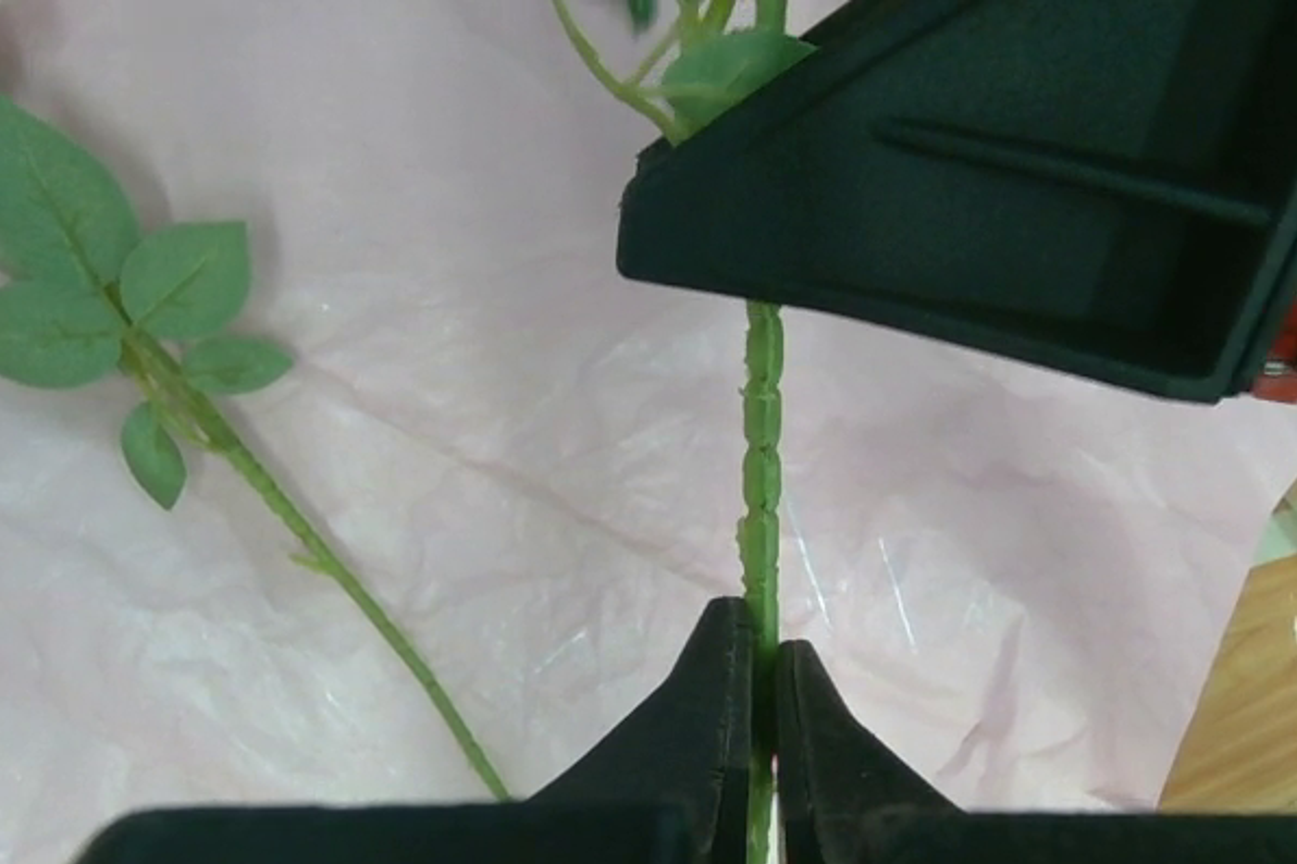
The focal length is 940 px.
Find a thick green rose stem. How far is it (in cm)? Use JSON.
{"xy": [201, 423], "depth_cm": 29.7}
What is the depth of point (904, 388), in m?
0.40
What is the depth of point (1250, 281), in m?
0.11
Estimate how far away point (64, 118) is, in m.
0.29
